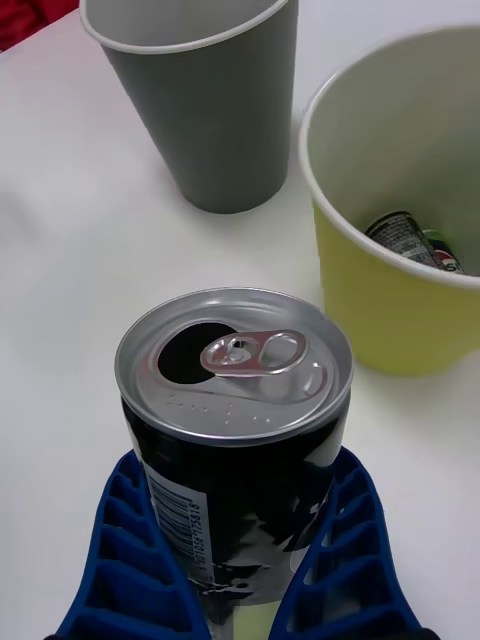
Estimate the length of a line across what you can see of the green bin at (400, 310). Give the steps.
Real size ~ 27.1 cm
Opposite edges: (389, 44), (389, 374)
Size in pixels = 374 - 44 = 330 px
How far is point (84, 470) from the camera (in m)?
0.387
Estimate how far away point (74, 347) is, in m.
0.451
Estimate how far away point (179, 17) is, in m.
0.424
